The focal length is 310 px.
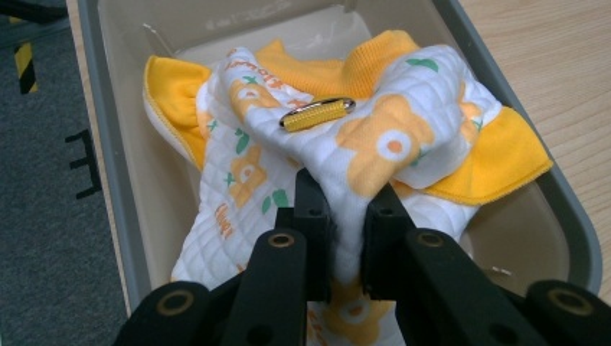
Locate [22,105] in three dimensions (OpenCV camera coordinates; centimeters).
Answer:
(-84.5, -20.0, 92.5)

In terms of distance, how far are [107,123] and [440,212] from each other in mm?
152

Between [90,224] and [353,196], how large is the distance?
37.76 inches

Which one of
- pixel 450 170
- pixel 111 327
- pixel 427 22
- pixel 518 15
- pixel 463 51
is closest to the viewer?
pixel 450 170

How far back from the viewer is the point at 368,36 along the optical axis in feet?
0.864

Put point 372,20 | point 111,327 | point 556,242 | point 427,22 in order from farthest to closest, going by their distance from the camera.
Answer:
1. point 111,327
2. point 372,20
3. point 427,22
4. point 556,242

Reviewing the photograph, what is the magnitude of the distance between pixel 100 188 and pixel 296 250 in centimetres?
96.8

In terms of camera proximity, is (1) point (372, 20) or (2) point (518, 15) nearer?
(1) point (372, 20)

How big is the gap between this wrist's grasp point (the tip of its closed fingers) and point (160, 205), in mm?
107

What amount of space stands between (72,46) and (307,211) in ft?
4.033

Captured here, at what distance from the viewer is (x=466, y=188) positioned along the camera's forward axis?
119mm

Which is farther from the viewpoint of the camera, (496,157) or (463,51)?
(463,51)

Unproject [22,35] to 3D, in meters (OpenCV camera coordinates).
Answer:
(-0.902, -0.439, 0.991)

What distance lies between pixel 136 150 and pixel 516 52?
0.298 meters

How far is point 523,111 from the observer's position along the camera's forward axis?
14.4 cm

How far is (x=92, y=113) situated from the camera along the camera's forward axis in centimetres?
24.8

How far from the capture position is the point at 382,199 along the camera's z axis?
0.279 ft

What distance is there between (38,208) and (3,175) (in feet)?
0.493

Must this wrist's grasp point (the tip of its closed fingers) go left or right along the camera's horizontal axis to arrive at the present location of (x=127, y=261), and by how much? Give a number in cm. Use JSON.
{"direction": "left", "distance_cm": 8.3}

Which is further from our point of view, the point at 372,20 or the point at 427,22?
the point at 372,20

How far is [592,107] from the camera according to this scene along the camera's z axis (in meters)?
0.247

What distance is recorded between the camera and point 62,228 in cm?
82.7

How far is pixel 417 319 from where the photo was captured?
2.71 inches

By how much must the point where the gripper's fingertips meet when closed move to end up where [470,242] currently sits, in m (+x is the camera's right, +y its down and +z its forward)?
(0.104, 0.040, 0.101)

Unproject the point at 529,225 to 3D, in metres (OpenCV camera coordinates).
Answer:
(0.115, 0.027, 0.160)

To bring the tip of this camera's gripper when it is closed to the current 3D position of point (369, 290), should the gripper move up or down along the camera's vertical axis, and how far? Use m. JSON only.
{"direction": "down", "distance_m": 0.024}

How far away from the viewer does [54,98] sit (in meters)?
0.931
